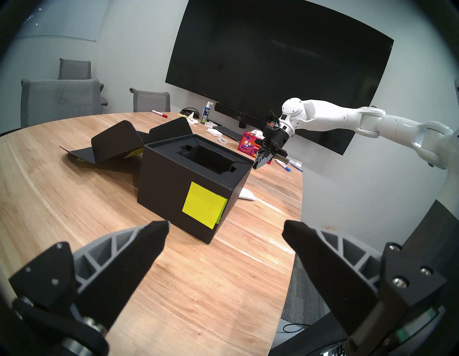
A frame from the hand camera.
Any idea how wide the neon yellow-green sticky note is?

~8.1 centimeters.

What distance is the neon yellow-green sticky note from the camera at?

~34.9 centimeters.

